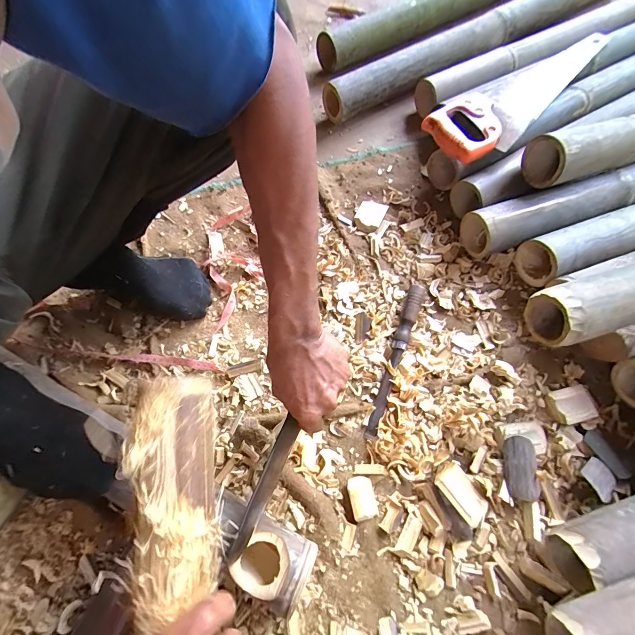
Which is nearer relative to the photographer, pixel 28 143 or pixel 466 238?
pixel 28 143

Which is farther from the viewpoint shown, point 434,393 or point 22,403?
point 434,393

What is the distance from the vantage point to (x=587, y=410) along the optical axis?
46.3 centimetres

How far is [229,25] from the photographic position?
0.694ft

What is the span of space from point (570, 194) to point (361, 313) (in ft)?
1.223

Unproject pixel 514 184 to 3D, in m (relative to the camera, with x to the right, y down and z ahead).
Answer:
(0.323, -0.219, 0.546)

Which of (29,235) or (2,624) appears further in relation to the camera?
(2,624)

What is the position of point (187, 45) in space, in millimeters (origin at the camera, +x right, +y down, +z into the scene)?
(-80, -169, 206)

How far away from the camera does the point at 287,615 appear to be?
0.344 meters

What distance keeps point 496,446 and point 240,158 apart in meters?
0.480

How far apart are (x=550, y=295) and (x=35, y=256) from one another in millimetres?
545

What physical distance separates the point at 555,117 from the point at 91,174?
2.436 ft

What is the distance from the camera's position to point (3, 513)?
39.6cm

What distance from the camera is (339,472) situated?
0.453m

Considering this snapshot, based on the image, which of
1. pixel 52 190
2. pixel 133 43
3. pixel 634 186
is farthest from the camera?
pixel 634 186

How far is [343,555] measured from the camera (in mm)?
415

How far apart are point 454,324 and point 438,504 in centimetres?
25.6

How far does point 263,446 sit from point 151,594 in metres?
0.212

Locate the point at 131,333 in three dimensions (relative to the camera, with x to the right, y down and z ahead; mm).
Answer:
(-295, 26, 528)

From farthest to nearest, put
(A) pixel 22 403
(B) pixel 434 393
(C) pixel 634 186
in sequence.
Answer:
(C) pixel 634 186
(B) pixel 434 393
(A) pixel 22 403

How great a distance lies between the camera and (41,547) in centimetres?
42.5

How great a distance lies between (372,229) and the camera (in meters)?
0.593

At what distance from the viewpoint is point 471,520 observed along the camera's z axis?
0.407m
